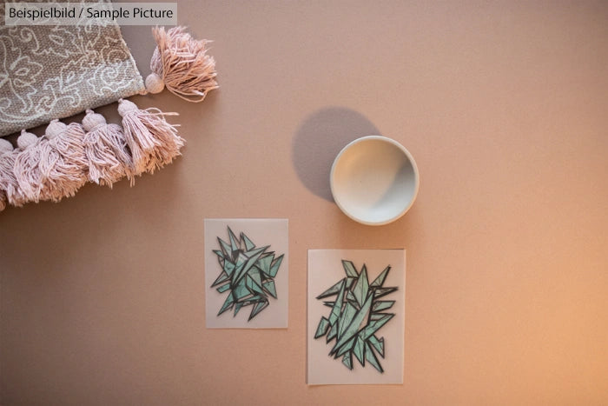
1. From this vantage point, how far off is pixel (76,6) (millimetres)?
I'd say 552 millimetres.
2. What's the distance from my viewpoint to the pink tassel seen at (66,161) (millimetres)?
Depth: 544 millimetres.
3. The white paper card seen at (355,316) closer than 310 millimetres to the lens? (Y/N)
N
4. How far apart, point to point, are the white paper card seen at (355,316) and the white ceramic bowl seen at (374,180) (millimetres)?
Straight line: 152 millimetres.
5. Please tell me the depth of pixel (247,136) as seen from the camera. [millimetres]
That's 575 millimetres.
